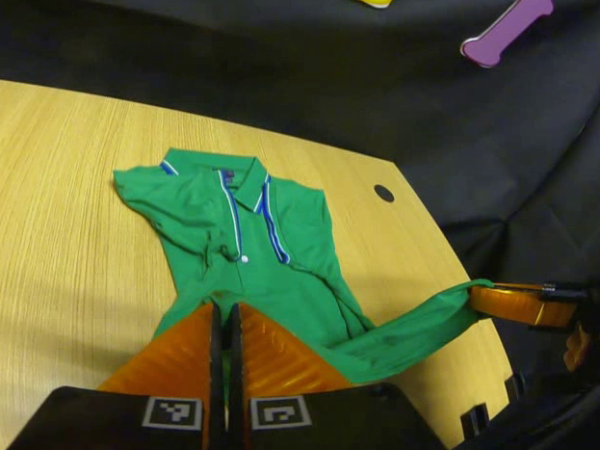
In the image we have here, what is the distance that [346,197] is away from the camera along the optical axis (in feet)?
1.840

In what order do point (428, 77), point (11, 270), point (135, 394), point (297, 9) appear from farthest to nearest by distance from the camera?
point (428, 77) → point (297, 9) → point (11, 270) → point (135, 394)

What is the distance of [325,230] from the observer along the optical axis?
1.498 ft

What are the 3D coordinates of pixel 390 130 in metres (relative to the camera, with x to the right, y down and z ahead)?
(0.216, -0.233, 0.654)

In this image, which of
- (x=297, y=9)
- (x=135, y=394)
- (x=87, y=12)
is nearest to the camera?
(x=135, y=394)

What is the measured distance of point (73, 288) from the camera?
9.10 inches

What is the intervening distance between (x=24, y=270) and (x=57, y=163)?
0.187 metres

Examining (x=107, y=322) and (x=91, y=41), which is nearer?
(x=107, y=322)

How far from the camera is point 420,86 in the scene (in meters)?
0.568

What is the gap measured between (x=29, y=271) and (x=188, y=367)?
25.0cm

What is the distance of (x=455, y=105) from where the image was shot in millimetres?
596

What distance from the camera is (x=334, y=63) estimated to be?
48.9cm

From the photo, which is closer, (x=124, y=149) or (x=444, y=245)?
(x=124, y=149)

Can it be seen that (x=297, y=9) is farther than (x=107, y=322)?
Yes

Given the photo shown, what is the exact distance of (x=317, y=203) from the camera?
48.8 centimetres

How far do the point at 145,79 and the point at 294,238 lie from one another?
38.3cm

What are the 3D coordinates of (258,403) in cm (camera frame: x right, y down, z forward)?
(-0.8, 5.6, 7.1)

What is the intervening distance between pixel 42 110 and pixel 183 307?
17.03 inches

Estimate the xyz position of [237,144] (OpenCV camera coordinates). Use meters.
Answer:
(-0.107, -0.161, 0.514)

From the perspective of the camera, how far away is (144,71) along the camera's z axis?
0.399m

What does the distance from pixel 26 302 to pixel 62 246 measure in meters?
0.083

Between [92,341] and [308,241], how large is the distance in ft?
0.996

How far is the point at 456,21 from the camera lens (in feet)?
1.452
